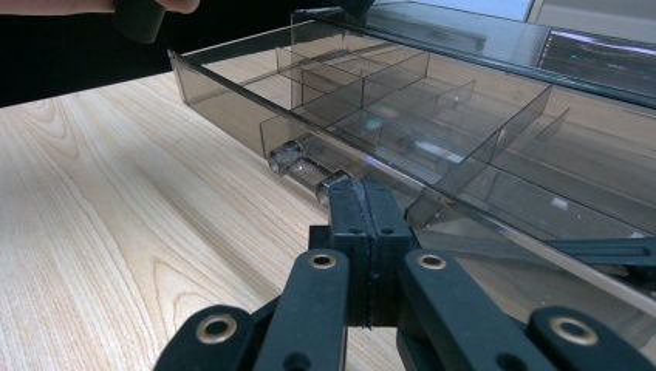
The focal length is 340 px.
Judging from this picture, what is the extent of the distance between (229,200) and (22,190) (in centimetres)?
14.0

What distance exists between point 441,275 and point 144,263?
17.0 cm

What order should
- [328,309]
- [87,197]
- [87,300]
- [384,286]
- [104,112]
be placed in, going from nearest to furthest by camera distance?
[328,309] < [384,286] < [87,300] < [87,197] < [104,112]

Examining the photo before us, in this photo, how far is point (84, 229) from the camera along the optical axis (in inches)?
7.84

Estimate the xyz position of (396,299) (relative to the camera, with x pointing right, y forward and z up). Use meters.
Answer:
(0.016, 0.077, -0.026)

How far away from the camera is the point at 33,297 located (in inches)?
6.40

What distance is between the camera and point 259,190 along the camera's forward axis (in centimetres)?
23.5

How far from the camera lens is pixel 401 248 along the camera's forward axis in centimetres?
7.8

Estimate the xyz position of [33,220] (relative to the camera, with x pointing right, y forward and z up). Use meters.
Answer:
(-0.180, 0.204, -0.022)

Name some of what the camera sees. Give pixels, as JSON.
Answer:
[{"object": "drawer", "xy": [403, 130]}]

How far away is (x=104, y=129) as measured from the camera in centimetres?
29.6

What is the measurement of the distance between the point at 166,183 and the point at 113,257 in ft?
0.22

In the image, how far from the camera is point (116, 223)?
0.20 m

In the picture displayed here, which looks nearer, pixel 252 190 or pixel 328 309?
pixel 328 309

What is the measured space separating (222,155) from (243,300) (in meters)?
0.14

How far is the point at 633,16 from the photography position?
101.7 centimetres

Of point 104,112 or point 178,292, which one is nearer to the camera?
point 178,292

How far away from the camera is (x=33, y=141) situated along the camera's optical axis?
276 millimetres
